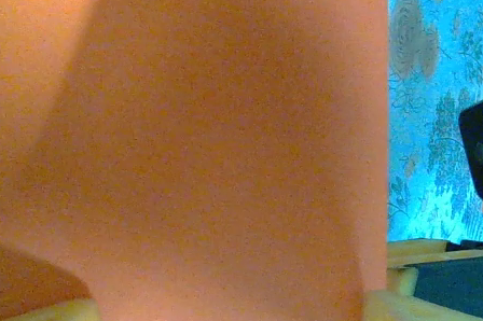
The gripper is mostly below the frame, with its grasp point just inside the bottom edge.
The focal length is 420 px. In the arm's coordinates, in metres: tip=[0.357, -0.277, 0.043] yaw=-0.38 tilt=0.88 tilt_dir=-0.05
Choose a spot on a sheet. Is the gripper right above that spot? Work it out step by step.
Sheet: at (198, 140)
Where the gripper would land: (230, 314)
Offset right in the image ≈ -0.003 m
Offset up in the image ≈ 0.040 m
Image right, in the arm's axes = (cos(yaw), sin(yaw)) = (cos(-0.38), sin(-0.38)) = (0.929, -0.371)
Image up, in the arm's axes = (-sin(yaw), cos(yaw)) = (0.371, 0.929)
Move = offset right × image right + offset up × image up = -0.003 × (0.929, -0.371) + 0.040 × (0.371, 0.929) = (0.012, 0.038) m
New position = tip + move = (0.357, -0.277) + (0.012, 0.038) = (0.369, -0.239) m
Length of the move = √(0.012² + 0.038²) = 0.040 m
Lined up (within 0.02 m)? 0.040 ≥ 0.02, so no
